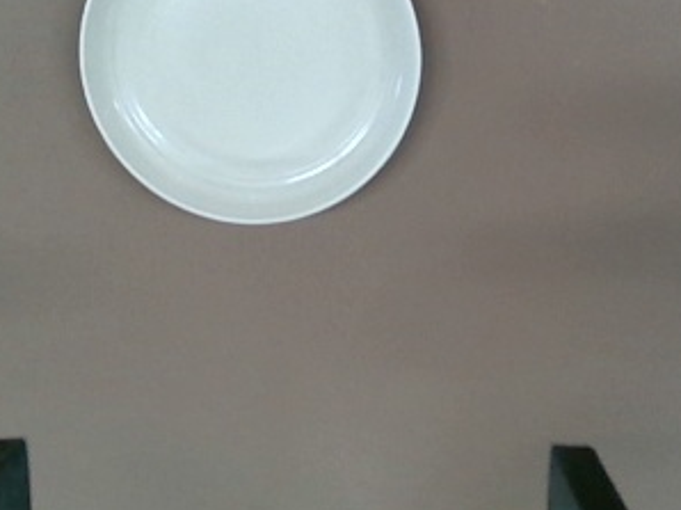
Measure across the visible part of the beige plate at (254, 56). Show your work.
True span ≈ 20.2 cm
Edge pixels: (83, 13), (417, 97)
Span in the image = √((417 − 83)² + (97 − 13)²) = 344 px
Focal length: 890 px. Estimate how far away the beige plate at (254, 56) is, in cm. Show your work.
Depth = focal length × true span / span in the image = 890 × 20.2 / 344 = 52.3 cm
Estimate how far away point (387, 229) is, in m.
0.570
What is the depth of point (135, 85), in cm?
53.8
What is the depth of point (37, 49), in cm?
54.2
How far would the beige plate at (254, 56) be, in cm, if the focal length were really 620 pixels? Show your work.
Depth = focal length × true span / span in the image = 620 × 20.2 / 344 = 36.4 cm
